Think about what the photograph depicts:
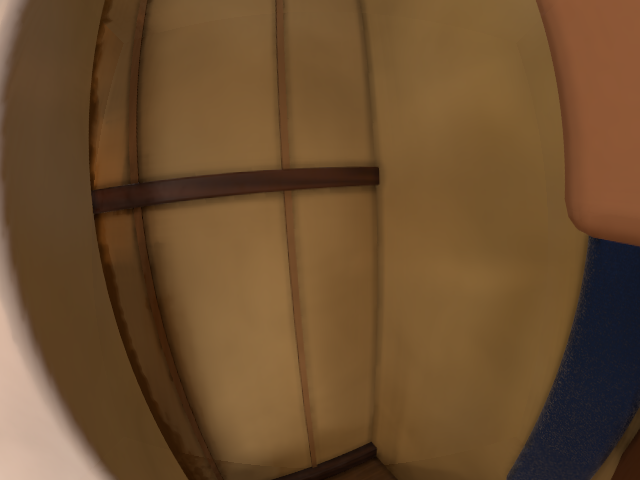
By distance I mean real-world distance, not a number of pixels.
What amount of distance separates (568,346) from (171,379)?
1157mm

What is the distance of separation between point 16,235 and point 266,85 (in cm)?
80.7

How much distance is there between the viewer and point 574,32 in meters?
0.058

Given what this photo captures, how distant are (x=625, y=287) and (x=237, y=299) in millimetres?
1021

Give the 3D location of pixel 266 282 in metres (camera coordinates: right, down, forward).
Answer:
(-0.177, 0.141, 0.944)

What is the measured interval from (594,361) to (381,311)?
0.840 m

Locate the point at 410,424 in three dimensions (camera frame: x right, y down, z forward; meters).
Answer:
(0.380, 0.776, 1.012)

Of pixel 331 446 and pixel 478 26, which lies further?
pixel 331 446

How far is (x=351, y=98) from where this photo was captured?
0.968 meters

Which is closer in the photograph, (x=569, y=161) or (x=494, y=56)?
(x=569, y=161)

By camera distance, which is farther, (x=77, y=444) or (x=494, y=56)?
(x=494, y=56)

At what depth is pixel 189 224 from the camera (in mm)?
811

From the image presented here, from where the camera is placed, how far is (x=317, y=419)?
3.740 ft

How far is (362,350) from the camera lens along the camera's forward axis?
117.2 centimetres

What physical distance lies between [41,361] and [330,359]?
3.312ft

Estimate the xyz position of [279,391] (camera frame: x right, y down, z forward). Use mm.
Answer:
(-160, 597, 1033)

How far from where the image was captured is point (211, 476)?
958mm

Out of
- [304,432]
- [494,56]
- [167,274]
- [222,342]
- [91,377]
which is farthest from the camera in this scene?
[304,432]

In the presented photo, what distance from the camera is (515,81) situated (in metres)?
0.489

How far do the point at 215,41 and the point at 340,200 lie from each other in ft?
2.286

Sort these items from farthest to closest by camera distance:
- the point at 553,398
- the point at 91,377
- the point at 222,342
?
1. the point at 222,342
2. the point at 553,398
3. the point at 91,377

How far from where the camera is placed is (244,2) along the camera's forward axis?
73.9 centimetres

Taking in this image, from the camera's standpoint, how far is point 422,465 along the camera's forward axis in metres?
0.937
